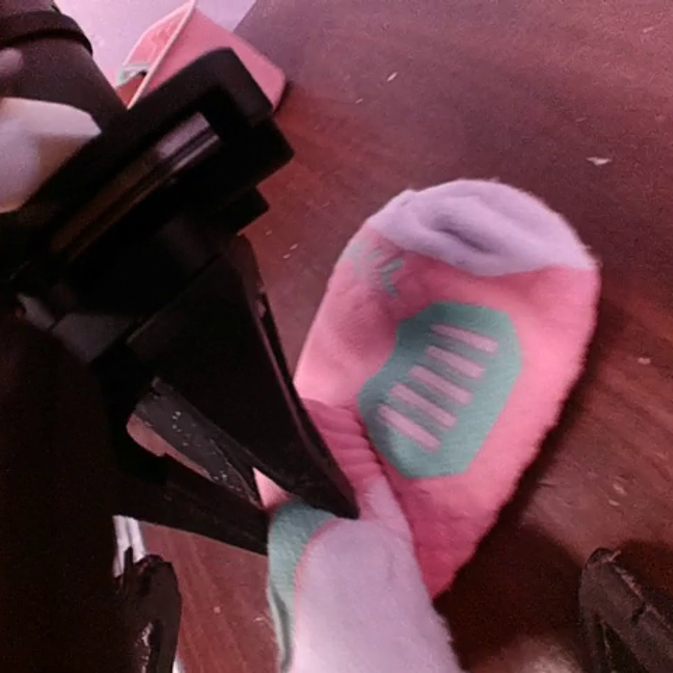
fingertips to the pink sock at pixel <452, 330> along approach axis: 0.045 m
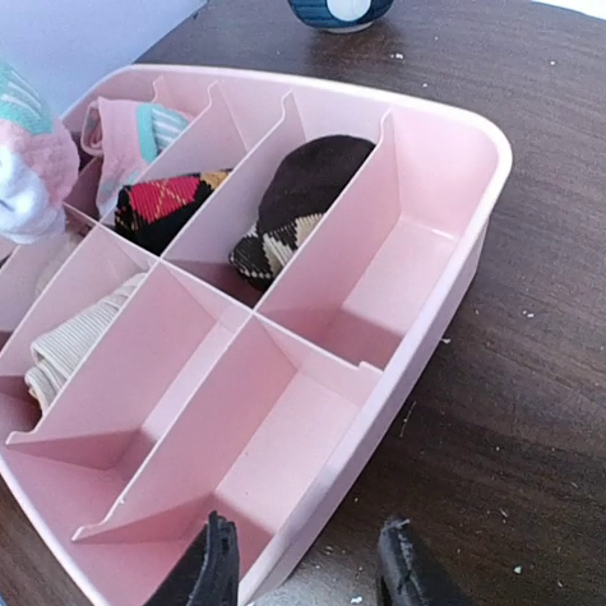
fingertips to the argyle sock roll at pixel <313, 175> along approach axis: 0.146 m
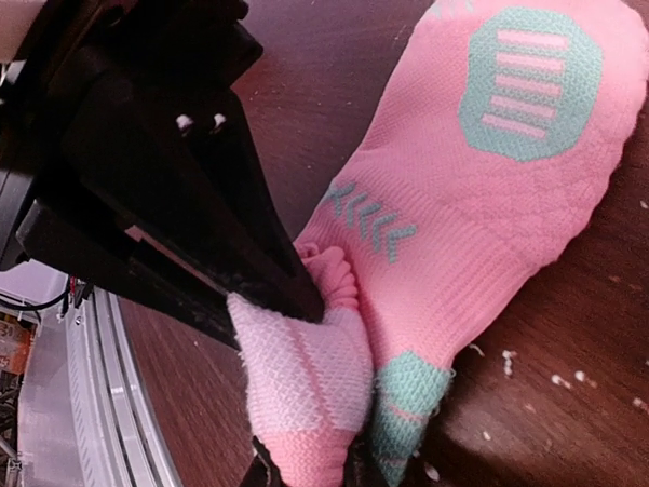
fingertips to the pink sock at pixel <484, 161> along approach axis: 0.026 m
